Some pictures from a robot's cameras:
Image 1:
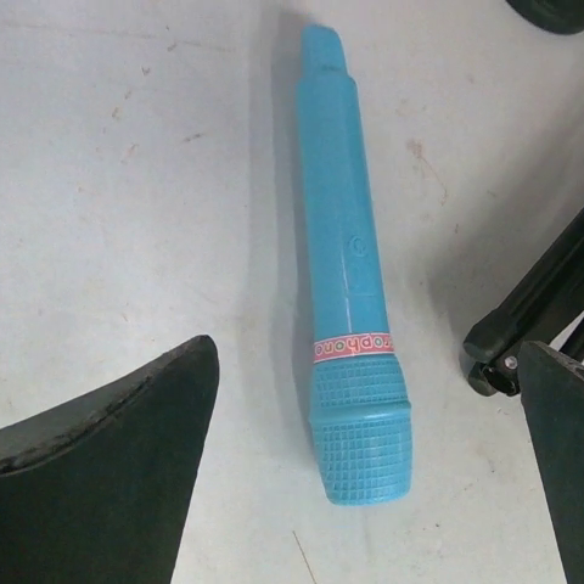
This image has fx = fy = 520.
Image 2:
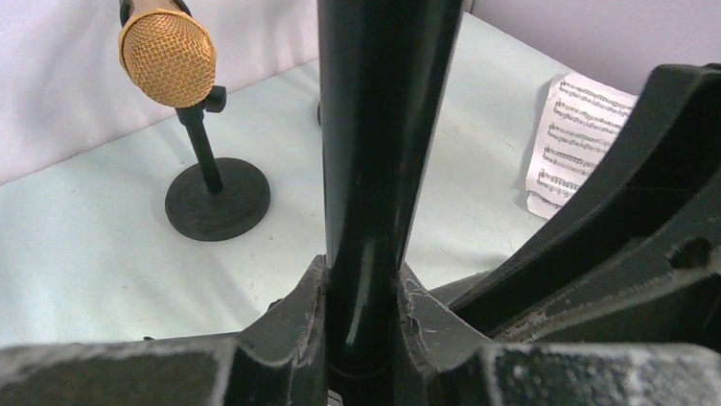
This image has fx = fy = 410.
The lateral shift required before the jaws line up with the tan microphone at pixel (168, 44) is 4.1 inches to the left.
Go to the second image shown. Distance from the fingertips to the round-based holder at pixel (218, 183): 13.6 inches.
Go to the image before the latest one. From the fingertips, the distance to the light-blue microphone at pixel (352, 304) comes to 3.2 inches.
